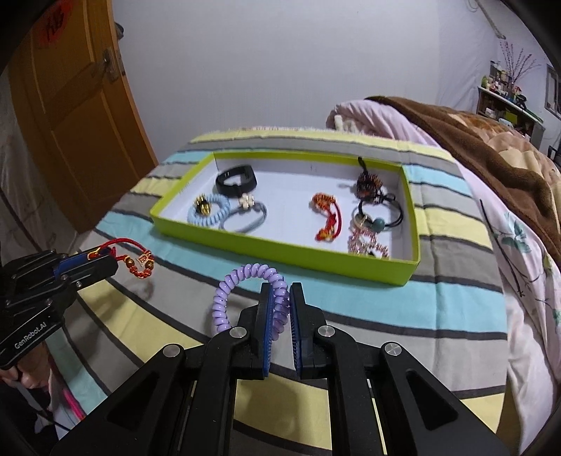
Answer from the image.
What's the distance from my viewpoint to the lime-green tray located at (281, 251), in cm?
Close to 17.8 cm.

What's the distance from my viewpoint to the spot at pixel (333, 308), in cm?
Close to 16.1 cm.

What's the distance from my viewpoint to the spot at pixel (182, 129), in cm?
Close to 114.7 cm.

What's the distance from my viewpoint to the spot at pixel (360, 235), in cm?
Close to 19.9 cm.

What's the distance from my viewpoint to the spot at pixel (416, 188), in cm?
Close to 24.4 cm.

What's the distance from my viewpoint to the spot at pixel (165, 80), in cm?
Close to 88.8 cm.

